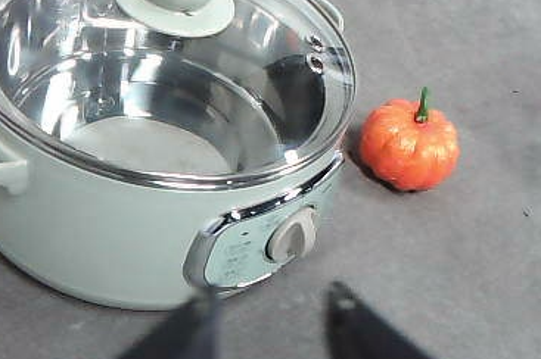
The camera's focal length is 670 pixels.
Comparing the knob at (294, 239) and the pot at (149, 94), the physically smaller object is the knob.
For the orange pumpkin at (407, 139) to get to the pot at (149, 94), it must be dragged across the image to the left.
For the orange pumpkin at (407, 139) to get to the knob at (294, 239), it must be dragged across the image to the left.
Vertical direction of the knob at (294, 239) from the pot at (149, 94) in the frame: down
Vertical direction in the photo, the orange pumpkin at (407, 139) to the knob at (294, 239): down.
